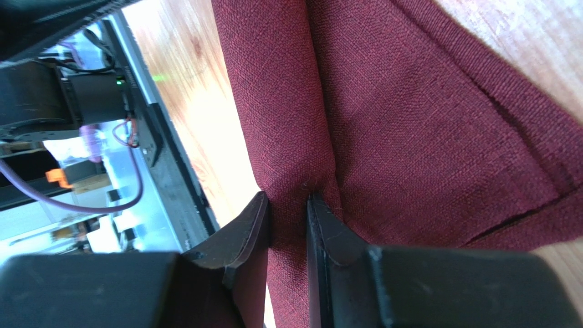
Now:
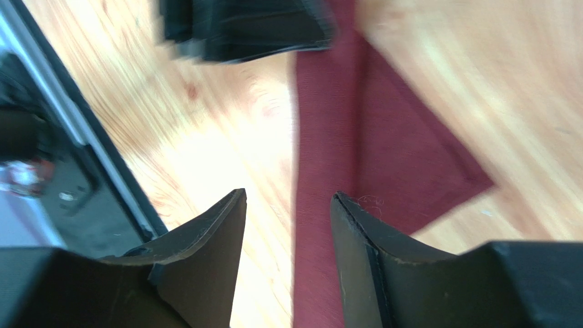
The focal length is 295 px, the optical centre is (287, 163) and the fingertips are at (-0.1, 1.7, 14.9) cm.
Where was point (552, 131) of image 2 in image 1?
out of view
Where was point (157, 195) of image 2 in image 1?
[195, 160]
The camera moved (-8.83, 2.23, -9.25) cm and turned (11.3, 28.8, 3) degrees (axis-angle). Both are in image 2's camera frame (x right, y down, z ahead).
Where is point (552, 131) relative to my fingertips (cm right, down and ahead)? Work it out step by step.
Same point in image 1: out of view, so can't triangulate
Depth by eye ~ 17.7 cm
Right of the camera ~ 16.1 cm
Down from the camera ~ -1.9 cm
Offset = (right, down, depth) - fingertips = (16.1, -1.9, 17.7) - (-0.1, 1.7, 14.9) = (16.2, -3.6, 2.8) cm
If I closed now, would that point be between the fingertips? no
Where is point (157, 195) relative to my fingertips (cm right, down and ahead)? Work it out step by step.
Same point in image 1: (195, 160)
Lens distortion: small
Without the rotation = (195, 160) rotated by (-11.3, -28.8, -3) degrees = (-24, 243)
Disparity in x = -24 - 157 = -181 px
Pixels from centre = -24 - 287 = -311 px
Depth = (focal length * move right - pixels from centre * move ahead) / disparity = (295 * (-8.83) - (-311) * (-9.25)) / (-181) = (-2604.85 - 2876.75) / (-181) = -5481.6 / (-181) = 30.3 cm
Right of the camera = (x - centre x) * depth / focal length = (157 - 287) * 30.3 / 295 = -13.4 cm
Down from the camera = (y - centre y) * depth / focal length = (195 - 163) * 30.3 / 295 = 3.3 cm
Offset = (right, down, depth) - fingertips = (-13.4, 3.3, 30.3) - (-0.1, 1.7, 14.9) = (-13.3, 1.6, 15.4) cm
If I closed now, would that point be between the fingertips? no
